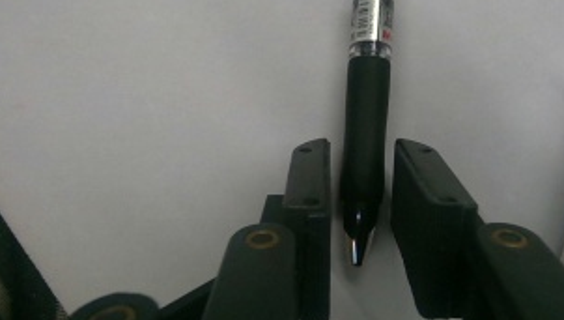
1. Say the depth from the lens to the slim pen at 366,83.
Approx. 10.5 cm
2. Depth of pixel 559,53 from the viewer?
Approx. 11.3 cm
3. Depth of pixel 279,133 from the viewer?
Approx. 11.3 cm
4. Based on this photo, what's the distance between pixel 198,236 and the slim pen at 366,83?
Approx. 6.0 cm
